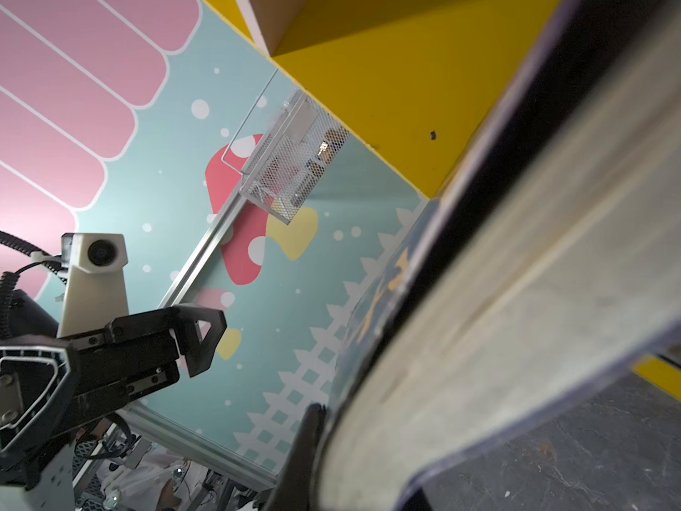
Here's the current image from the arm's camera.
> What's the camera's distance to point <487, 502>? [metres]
0.319 m.
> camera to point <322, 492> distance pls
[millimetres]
69 mm.
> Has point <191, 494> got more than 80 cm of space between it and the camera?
Yes.
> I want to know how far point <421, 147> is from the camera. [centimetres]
23.2 cm.
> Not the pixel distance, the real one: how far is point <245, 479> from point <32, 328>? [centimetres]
60.5 cm.
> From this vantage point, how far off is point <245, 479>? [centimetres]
71.5 cm.
